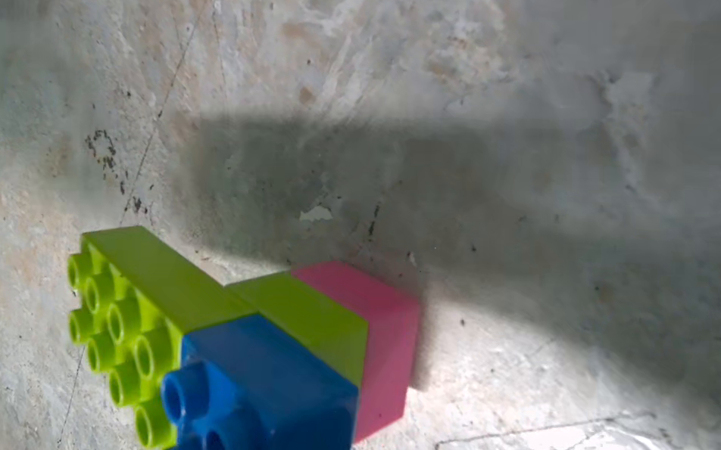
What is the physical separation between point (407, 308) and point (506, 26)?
66 millimetres

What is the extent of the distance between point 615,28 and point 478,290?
60 millimetres

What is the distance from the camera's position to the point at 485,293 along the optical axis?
0.429ft

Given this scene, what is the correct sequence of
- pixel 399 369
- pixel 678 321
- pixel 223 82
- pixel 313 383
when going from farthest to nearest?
pixel 223 82 > pixel 399 369 > pixel 678 321 > pixel 313 383

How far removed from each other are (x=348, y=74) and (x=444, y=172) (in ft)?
0.118

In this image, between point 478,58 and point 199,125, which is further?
point 199,125

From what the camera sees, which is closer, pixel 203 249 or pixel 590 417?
pixel 590 417

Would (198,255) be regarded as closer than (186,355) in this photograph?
No

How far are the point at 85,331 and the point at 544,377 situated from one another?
11.0cm

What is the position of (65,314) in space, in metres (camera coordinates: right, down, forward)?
(-0.140, 0.040, 0.226)

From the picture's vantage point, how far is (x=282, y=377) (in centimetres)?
8.8

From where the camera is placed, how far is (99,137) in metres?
0.193

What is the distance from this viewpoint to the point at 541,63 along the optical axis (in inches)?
4.60

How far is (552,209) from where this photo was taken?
121 millimetres

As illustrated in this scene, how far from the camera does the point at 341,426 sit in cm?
8.8

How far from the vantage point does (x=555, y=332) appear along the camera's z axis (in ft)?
0.410

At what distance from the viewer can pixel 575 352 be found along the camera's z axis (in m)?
0.124

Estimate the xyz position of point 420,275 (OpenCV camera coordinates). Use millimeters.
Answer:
(15, 12, 138)

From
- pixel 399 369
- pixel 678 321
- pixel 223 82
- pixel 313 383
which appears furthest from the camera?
pixel 223 82

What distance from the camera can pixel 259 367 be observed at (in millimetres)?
89

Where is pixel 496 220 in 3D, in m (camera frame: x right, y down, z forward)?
(0.031, -0.001, 0.127)

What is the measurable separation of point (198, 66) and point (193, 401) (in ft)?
0.368

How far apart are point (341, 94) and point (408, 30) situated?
0.077 feet
